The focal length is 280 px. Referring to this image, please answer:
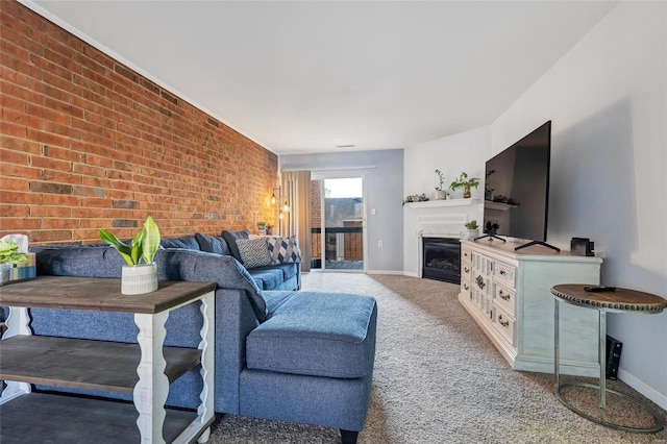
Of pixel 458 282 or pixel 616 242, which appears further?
pixel 458 282

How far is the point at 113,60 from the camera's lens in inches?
83.5

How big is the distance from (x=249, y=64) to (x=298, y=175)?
10.1 ft

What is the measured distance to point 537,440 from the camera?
1260 mm

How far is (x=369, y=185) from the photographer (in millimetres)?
5227

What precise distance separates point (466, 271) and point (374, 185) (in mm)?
2497

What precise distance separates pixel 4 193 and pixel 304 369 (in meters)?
1.83

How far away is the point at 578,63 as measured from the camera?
2.10 m

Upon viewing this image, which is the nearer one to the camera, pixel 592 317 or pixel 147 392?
pixel 147 392

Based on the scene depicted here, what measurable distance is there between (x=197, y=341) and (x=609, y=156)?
262cm

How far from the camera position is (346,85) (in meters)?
2.70

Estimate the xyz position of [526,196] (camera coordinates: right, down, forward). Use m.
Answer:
(1.51, -0.20, 2.21)

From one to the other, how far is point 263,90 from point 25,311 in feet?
7.74

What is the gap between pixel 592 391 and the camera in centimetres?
163

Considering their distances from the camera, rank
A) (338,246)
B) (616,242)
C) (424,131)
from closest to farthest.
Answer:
1. (616,242)
2. (424,131)
3. (338,246)

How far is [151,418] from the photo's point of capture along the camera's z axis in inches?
37.7

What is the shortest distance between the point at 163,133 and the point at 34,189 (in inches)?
45.9

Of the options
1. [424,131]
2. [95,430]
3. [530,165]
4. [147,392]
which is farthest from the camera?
[424,131]

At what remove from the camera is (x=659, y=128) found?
149 cm

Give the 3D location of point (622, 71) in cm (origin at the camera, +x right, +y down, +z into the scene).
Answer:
(176, -92, 173)

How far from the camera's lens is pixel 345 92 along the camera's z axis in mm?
2832

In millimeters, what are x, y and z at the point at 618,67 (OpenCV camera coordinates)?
(1767, -959, 1758)

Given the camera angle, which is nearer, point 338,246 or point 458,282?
point 458,282
